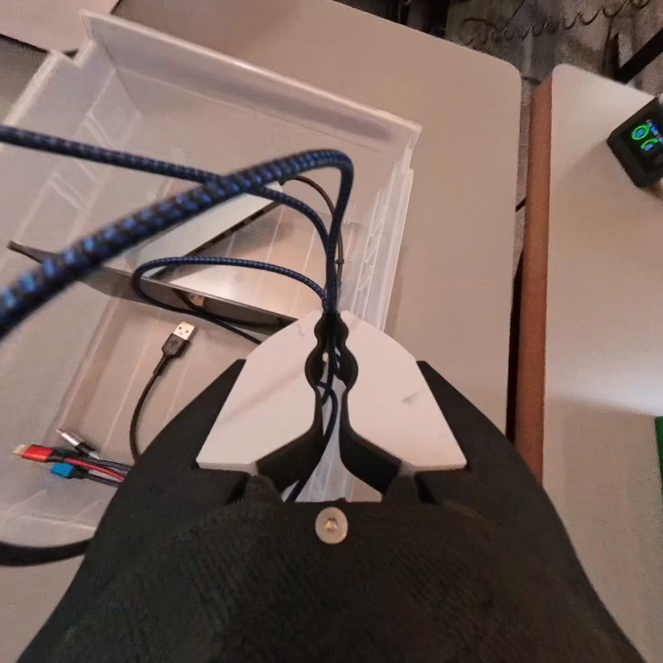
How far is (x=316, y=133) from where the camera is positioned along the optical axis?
19.9 cm

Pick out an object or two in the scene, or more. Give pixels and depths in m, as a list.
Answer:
- worktop [448,107]: 0.324 m

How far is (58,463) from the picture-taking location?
190 millimetres

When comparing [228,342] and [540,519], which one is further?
[228,342]

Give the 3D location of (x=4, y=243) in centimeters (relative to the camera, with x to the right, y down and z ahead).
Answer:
(-17.2, -4.6, 14.7)

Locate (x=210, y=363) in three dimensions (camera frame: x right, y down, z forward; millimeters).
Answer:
(-98, 26, 226)

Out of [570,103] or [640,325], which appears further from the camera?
[570,103]

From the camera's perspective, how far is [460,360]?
0.863 feet

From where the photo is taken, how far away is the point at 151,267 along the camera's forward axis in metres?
0.189

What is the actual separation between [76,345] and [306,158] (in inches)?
9.25

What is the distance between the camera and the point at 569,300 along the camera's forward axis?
0.278 meters

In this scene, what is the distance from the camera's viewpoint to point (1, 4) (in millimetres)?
261

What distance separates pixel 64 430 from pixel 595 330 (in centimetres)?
46.3

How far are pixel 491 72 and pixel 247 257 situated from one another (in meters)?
0.387

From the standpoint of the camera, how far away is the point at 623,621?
22.6 centimetres

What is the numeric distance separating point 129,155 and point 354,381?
9.8 cm

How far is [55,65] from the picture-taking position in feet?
0.497

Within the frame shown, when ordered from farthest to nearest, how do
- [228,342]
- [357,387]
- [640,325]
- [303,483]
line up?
[640,325] → [228,342] → [303,483] → [357,387]
